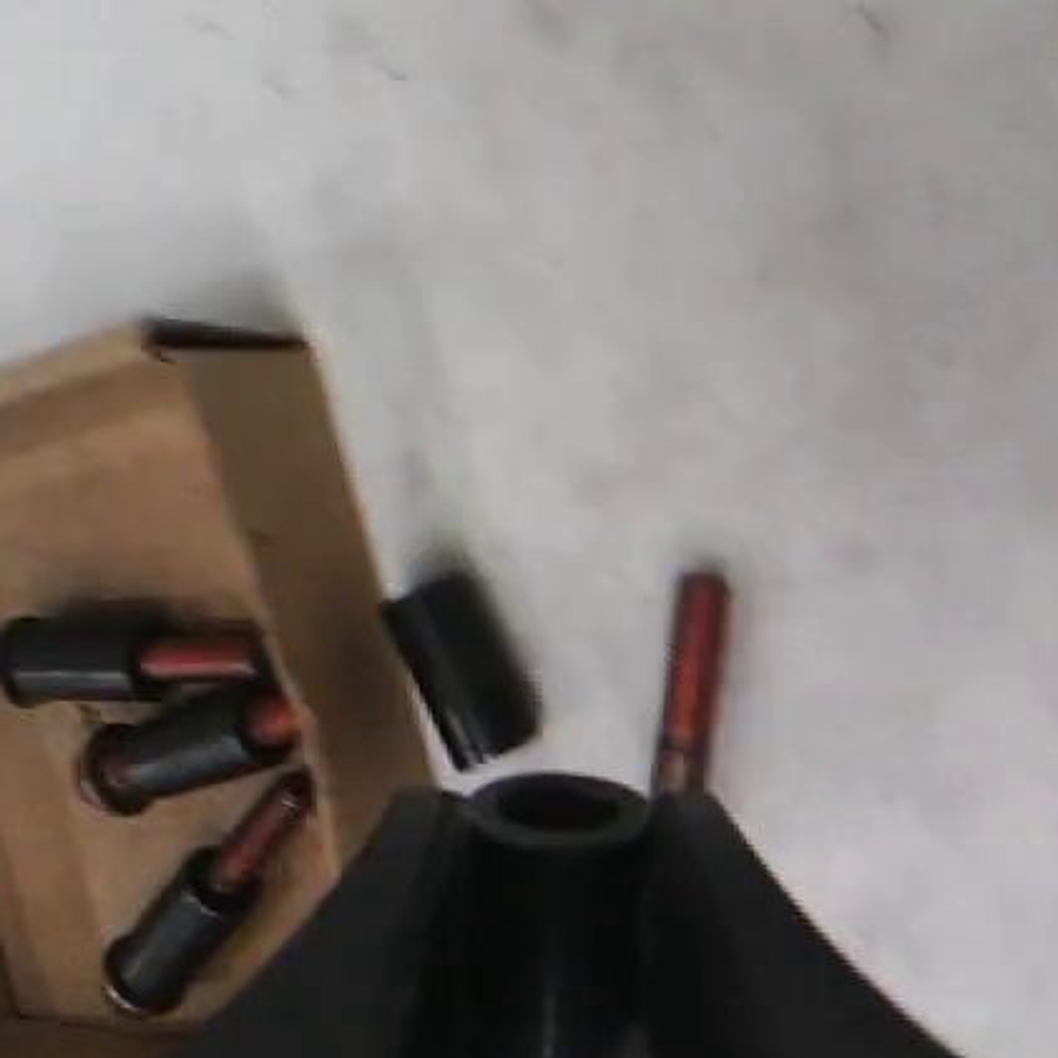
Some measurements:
> Suppose the loose sleeve at [463, 669] leans over sideways onto the loose bolt at [689, 679]. Which side of the loose sleeve at [463, 669] should be propped, left or right, camera's view?
Right.
> With a barrier placed midway between the loose sleeve at [463, 669] and the loose bolt at [689, 679], which side of it in the image, left or right, would the arm reach to grab the loose bolt at [689, 679]?
Right.
